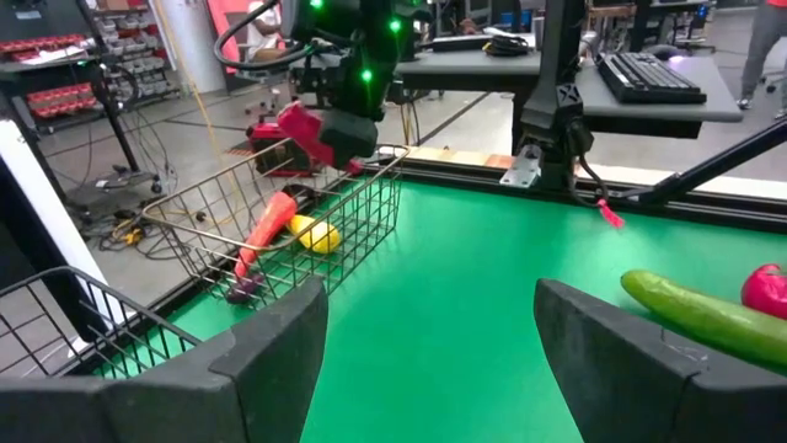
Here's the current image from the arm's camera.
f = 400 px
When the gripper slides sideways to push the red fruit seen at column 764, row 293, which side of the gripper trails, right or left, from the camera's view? left
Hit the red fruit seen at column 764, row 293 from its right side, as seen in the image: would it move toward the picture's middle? yes
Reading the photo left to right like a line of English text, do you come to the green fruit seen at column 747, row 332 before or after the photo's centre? after
